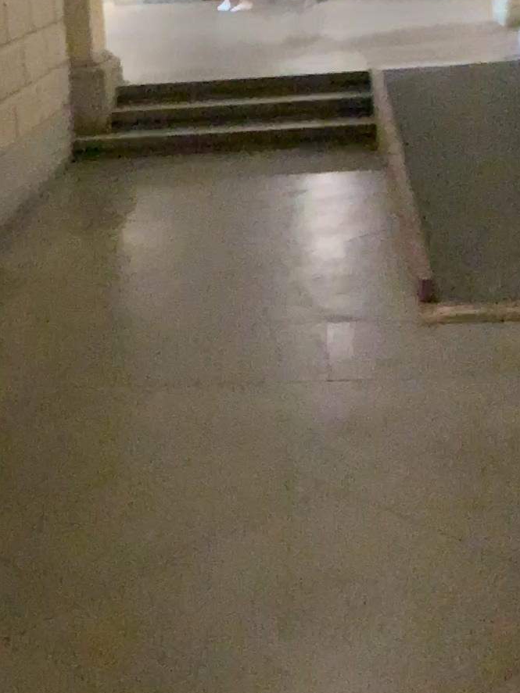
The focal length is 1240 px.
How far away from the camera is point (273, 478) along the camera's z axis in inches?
136

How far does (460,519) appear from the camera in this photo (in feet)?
10.4

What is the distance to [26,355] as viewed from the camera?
14.6ft

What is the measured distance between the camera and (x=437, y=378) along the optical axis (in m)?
4.08

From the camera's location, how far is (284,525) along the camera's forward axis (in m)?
3.20

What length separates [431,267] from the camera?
16.4 feet

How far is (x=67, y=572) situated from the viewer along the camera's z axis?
9.91 feet

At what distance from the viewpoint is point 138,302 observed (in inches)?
195
